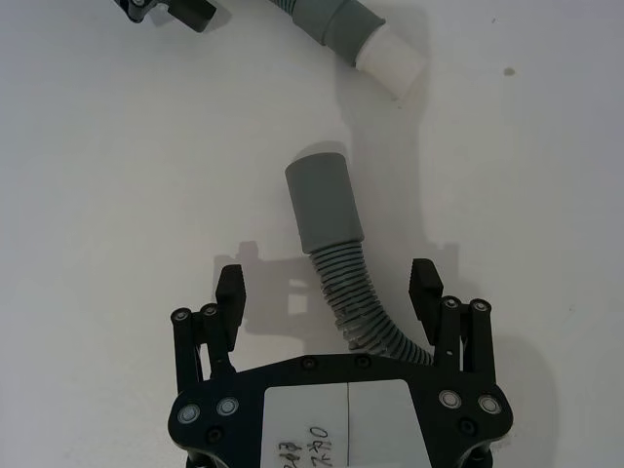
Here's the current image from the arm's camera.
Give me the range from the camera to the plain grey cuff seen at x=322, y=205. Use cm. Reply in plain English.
The distance between the lens and the plain grey cuff seen at x=322, y=205 is 14.5 cm.
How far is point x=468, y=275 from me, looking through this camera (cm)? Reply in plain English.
From the look of it, point x=468, y=275 is 15.9 cm from the camera.
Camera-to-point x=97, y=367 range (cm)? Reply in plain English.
From the lens, point x=97, y=367 is about 16.7 cm away.
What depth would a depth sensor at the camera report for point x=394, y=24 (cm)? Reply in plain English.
Looking through the camera, point x=394, y=24 is about 17.1 cm away.
